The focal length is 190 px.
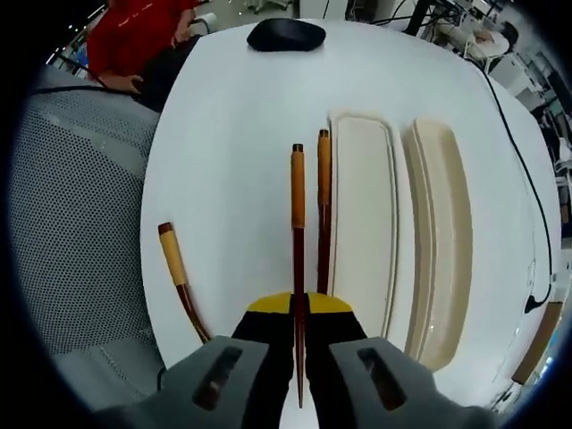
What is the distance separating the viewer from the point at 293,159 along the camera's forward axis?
130 mm

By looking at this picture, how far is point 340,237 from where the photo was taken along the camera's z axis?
0.14 m

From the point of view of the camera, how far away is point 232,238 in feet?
0.46

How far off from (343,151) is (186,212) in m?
0.14

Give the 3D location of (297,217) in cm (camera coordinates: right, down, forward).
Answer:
(0.1, 0.6, 12.3)

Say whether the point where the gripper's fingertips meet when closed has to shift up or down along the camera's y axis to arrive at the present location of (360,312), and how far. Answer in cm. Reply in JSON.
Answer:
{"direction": "down", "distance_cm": 2.6}

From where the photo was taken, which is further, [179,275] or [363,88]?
[363,88]

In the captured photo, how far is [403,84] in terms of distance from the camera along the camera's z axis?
162 millimetres

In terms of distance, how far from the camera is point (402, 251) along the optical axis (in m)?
0.13

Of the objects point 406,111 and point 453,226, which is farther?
point 406,111

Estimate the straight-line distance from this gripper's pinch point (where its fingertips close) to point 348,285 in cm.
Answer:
2.8

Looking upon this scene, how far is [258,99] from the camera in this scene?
16.0cm

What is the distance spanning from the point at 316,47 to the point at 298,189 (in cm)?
19.9

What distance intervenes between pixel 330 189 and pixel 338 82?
0.12 metres

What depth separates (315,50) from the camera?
0.17m

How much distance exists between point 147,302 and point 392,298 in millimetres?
231

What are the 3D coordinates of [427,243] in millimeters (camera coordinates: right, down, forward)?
(104, 28, 121)

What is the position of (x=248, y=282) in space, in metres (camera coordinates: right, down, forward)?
(-0.036, 0.057, 0.133)

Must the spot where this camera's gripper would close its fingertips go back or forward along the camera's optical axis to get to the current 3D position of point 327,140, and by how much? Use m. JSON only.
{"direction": "forward", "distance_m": 0.019}

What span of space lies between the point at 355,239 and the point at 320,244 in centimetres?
2.7

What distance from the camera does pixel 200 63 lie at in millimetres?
180

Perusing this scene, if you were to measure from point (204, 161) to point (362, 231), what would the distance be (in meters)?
0.14

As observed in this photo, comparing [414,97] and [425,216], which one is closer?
[425,216]

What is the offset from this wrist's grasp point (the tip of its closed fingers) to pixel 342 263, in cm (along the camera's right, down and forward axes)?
(2.3, -1.5, 0.5)

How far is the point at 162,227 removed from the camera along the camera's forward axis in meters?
0.13
